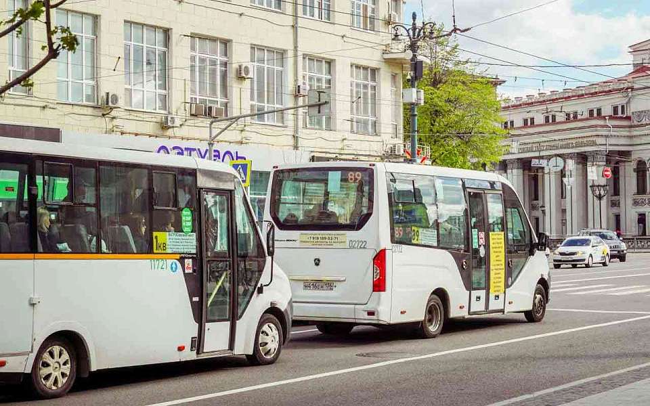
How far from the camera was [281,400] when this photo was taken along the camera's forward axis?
997 centimetres

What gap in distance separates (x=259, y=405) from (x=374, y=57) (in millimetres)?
33577

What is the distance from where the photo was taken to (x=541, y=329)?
17344 mm

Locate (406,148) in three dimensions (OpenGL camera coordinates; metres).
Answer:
(3.59, 2.40, -45.97)

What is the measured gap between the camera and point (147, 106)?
33156 millimetres

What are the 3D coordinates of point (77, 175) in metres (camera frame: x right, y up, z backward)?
(-2.48, 0.27, -10.46)

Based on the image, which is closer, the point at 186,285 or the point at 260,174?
the point at 186,285

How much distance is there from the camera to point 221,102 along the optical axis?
35.9 meters

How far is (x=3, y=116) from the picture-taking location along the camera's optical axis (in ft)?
93.2

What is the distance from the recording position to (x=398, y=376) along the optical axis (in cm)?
1168

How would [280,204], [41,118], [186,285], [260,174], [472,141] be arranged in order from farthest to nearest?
[472,141]
[260,174]
[41,118]
[280,204]
[186,285]

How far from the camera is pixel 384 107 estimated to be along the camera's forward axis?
42969 millimetres

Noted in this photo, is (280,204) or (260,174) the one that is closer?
(280,204)

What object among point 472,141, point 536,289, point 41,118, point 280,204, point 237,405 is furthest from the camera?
point 472,141

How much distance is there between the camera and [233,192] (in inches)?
494

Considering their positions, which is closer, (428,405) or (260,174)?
(428,405)

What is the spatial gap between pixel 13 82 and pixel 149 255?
2.47m

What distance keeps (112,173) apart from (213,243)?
1.70 metres

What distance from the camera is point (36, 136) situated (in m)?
29.0

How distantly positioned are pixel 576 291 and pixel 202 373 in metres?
17.6

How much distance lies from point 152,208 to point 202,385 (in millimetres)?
1972

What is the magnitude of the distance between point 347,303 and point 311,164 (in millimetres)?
2242

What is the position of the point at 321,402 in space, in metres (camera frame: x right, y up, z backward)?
(-0.03, -1.88, -9.80)
